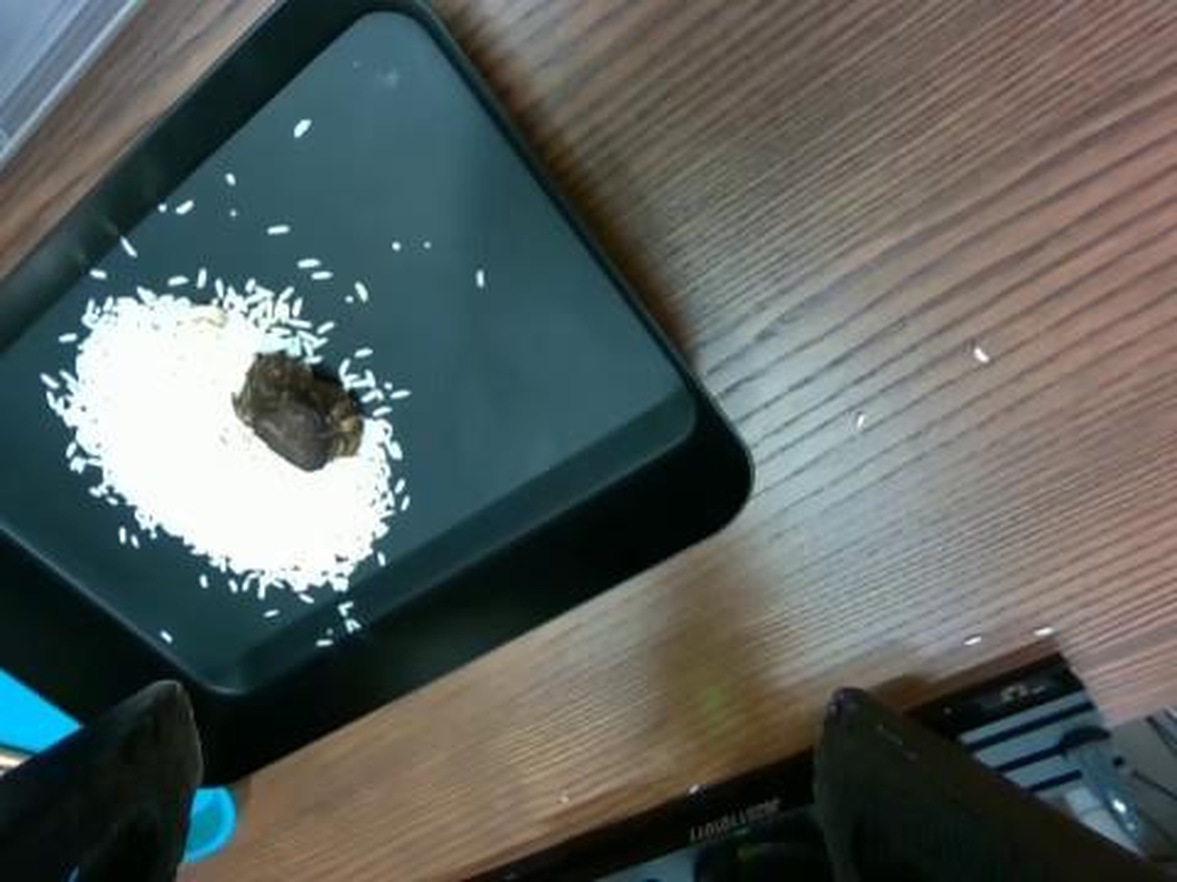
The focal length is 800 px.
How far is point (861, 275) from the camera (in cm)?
24.5
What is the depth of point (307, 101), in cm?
22.5
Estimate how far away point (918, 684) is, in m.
0.335
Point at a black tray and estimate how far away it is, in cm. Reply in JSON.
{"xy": [572, 469], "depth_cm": 28.6}
